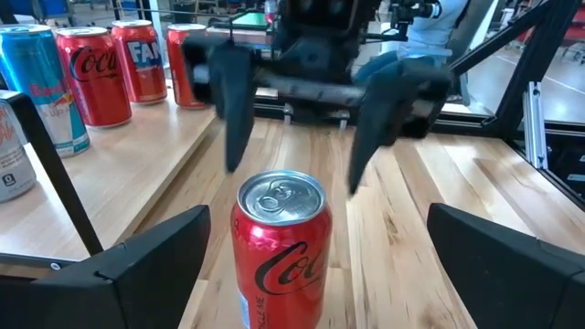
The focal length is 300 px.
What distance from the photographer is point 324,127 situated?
0.564 metres

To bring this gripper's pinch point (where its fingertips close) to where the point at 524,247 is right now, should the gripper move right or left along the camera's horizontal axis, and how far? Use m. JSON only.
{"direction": "right", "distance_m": 0.045}

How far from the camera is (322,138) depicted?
0.522 m

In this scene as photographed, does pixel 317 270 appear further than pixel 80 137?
No

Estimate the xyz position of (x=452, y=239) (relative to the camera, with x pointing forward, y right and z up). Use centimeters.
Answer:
(9.3, 5.0, -2.3)

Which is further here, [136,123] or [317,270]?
[136,123]

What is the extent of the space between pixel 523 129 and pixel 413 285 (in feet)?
1.491

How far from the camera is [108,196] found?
0.955 ft

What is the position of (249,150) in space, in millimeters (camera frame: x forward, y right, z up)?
(473, -71, 27)

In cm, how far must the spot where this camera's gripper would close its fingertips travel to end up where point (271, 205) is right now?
5.6

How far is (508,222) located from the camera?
0.359 metres

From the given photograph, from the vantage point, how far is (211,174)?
0.411 metres

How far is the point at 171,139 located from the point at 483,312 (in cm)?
39.5

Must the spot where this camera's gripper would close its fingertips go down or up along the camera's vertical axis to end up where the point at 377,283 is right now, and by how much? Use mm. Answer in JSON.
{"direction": "down", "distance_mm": 89}

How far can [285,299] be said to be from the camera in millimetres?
171

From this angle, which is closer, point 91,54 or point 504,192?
point 91,54

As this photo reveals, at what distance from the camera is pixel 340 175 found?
1.396 feet

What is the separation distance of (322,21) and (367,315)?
0.233 m

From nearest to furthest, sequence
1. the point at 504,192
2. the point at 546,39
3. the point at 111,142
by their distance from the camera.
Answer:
the point at 111,142
the point at 504,192
the point at 546,39

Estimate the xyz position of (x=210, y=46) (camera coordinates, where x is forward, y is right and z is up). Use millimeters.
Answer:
(194, -55, 80)

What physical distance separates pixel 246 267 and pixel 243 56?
0.128 metres

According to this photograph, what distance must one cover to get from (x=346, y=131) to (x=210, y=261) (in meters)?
0.360

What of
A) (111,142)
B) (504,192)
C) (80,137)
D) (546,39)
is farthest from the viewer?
(546,39)

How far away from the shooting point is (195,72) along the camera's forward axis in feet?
0.710

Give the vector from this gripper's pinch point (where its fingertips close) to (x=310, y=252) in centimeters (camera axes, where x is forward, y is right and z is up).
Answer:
(5.1, -0.2, -2.7)

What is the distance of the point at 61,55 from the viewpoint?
0.349 meters
